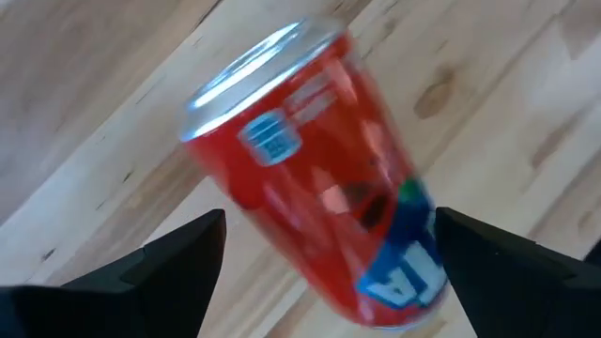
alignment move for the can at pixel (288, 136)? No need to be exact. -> Left 1 cm, then up 3 cm.
